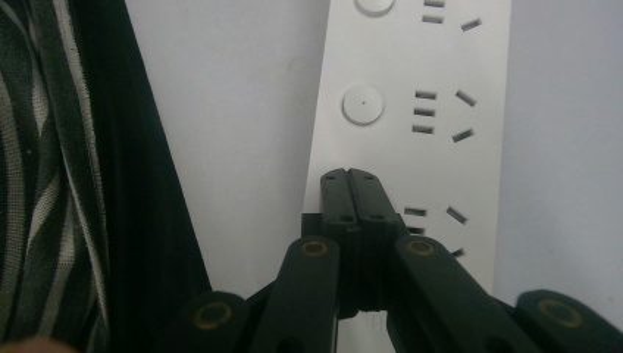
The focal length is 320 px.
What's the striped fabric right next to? The striped fabric is next to a plain black area on its right.
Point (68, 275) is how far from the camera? 0.181 metres
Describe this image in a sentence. A black gripper with its jaws closed is over a white power strip on a pale surface, with dark striped fabric off to the left.
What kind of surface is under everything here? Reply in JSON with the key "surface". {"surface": "plain pale white or grey"}
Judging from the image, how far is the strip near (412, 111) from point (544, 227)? 0.086 metres
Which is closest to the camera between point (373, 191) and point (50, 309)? point (373, 191)
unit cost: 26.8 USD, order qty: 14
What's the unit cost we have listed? The listed unit cost is 26.8 USD.
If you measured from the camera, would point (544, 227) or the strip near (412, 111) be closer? the strip near (412, 111)
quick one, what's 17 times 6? 102
